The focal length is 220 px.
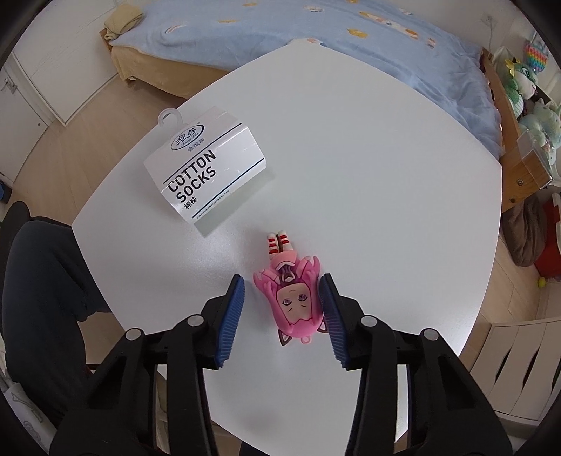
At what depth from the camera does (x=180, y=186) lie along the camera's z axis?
11.1 centimetres

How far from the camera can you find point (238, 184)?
0.14 m

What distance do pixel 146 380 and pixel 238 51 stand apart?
21.43 inches

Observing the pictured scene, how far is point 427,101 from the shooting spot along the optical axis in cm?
18.6

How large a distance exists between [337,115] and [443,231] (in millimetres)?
133

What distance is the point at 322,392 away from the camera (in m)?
0.10

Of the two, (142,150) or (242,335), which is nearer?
(242,335)

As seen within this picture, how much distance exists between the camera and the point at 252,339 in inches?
4.55

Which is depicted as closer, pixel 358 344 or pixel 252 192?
pixel 358 344

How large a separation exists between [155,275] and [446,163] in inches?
10.42

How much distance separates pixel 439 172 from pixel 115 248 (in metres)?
0.28

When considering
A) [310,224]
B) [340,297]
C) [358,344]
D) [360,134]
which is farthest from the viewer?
[360,134]

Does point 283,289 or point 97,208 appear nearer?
point 283,289

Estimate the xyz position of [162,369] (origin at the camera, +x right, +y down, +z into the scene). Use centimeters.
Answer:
(-8.0, 9.6, 10.6)

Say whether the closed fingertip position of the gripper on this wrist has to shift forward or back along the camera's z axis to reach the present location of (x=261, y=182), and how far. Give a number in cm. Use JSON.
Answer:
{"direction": "forward", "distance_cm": 1.9}

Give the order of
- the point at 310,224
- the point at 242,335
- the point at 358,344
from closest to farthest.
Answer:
the point at 358,344
the point at 242,335
the point at 310,224

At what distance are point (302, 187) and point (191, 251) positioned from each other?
0.283ft

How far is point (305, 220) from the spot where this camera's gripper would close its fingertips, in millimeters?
45

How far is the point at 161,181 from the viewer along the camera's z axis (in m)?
0.11

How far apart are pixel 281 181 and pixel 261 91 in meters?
0.11

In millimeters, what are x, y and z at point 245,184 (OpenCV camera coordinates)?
(-24, -30, 148)

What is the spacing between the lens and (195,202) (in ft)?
0.40

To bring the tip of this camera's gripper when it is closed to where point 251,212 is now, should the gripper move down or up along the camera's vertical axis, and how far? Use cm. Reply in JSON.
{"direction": "up", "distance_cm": 4.6}

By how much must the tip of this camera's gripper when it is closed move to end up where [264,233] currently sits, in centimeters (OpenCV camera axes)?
(-1.1, -3.2, 0.8)

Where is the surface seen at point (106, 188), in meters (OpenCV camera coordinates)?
(-0.164, -0.036, 0.153)

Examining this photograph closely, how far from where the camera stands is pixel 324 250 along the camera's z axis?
5.20 inches

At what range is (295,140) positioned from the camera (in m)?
0.16
